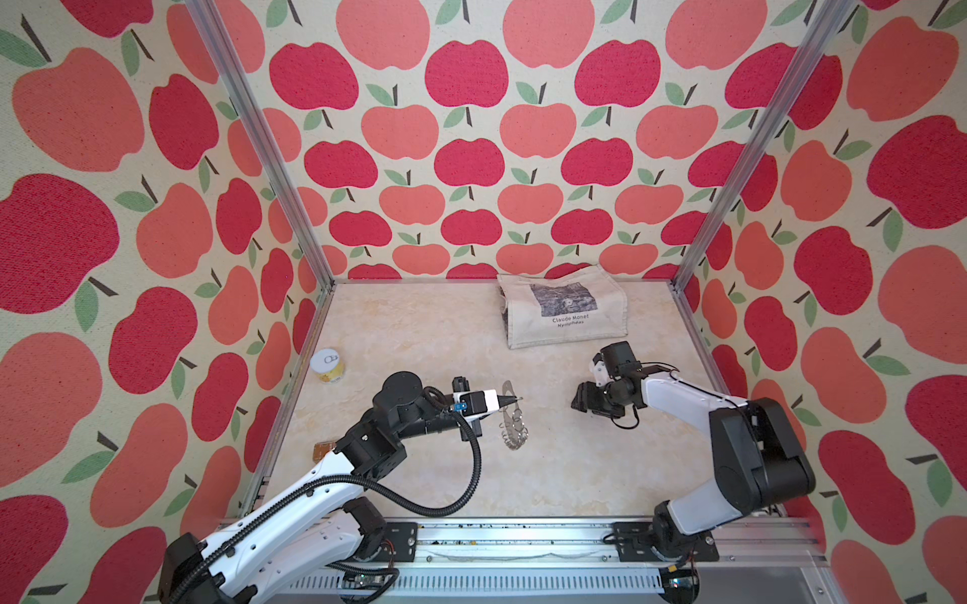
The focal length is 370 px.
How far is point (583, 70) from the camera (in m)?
0.828
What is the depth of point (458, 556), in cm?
73.7
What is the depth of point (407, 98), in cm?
86.4
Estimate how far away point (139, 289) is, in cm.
58.9
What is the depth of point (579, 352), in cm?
106.3
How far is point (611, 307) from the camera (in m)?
1.070
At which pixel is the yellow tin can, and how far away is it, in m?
(327, 363), 0.971 m
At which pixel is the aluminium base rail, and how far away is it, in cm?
(438, 542), 76.6 cm
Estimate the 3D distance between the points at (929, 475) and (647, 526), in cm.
43.8
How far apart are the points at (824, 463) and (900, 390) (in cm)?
21.6
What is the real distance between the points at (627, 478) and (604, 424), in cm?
13.2
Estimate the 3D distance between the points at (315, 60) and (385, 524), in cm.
97.1
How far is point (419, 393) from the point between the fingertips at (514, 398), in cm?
18.8
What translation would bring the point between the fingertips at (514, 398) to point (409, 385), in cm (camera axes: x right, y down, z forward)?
-16.1, -4.3, -10.6
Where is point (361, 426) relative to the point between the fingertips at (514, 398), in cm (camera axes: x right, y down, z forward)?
-24.0, 2.4, -7.5
